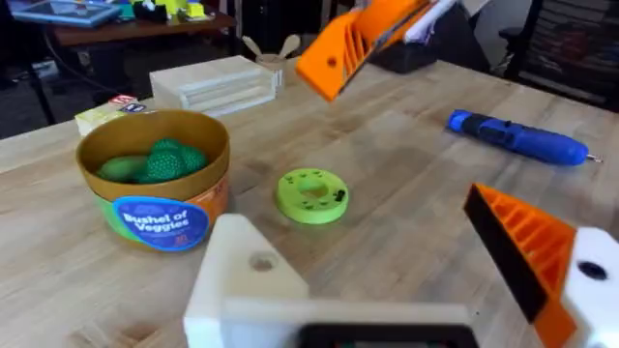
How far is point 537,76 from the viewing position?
1.65m

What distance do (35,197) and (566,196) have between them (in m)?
0.68

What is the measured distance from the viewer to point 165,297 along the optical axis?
1.044 ft

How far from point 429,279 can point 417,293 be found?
0.082ft

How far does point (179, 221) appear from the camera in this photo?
0.32m

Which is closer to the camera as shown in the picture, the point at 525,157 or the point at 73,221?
the point at 73,221

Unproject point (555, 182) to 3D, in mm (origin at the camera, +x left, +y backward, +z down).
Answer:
(-368, -520, 7)

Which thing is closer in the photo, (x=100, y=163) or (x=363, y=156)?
(x=100, y=163)

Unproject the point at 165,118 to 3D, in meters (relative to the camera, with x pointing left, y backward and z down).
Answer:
(0.158, -0.394, -0.066)

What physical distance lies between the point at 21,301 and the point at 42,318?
0.096 ft

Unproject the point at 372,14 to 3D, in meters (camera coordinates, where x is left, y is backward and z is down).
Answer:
(-0.047, -0.250, -0.116)

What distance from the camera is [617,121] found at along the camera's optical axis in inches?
28.60

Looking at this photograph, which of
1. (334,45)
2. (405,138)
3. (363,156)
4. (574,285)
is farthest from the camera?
(405,138)

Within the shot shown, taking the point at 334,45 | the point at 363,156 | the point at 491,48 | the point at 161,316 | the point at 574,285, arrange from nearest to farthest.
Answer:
1. the point at 574,285
2. the point at 334,45
3. the point at 161,316
4. the point at 363,156
5. the point at 491,48

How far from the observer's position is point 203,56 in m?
2.90

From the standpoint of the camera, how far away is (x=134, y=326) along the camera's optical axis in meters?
0.29

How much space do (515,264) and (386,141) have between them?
45.8 centimetres

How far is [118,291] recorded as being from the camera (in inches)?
12.54

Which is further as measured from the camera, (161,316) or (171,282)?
(171,282)

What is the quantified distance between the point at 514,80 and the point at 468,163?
1469 millimetres

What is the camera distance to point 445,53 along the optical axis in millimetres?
1593

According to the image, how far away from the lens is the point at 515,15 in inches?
87.61

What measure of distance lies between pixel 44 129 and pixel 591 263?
25.15 inches
